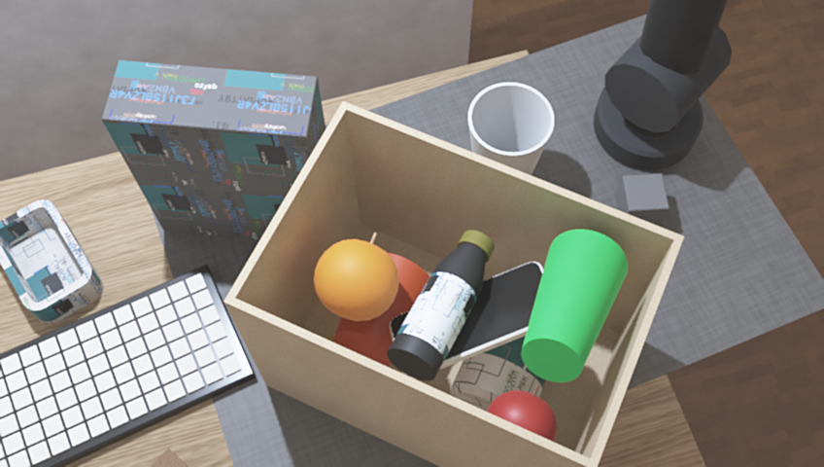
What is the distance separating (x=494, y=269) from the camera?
0.930 m

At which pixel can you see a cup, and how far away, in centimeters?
[510,125], 97.7 centimeters

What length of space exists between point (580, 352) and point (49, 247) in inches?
22.99

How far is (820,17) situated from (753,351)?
732 millimetres

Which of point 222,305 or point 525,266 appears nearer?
point 525,266

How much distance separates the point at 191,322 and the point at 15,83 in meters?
0.481

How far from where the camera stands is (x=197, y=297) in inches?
36.62

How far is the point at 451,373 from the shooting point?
909 millimetres

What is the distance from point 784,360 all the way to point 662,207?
0.741 metres

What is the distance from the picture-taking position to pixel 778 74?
1.792 meters

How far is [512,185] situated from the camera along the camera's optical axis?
770 mm

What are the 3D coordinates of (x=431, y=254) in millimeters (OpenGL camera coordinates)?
(21, -22, -965)

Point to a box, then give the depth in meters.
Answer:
[213,142], 0.803 meters

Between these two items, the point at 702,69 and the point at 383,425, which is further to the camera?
the point at 702,69

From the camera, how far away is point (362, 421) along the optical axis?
0.855m

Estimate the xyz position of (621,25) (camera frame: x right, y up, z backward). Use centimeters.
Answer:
(24.5, 24.3, -109.4)

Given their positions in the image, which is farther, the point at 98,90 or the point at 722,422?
the point at 722,422

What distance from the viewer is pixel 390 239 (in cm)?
97.2

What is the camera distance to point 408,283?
83.7cm
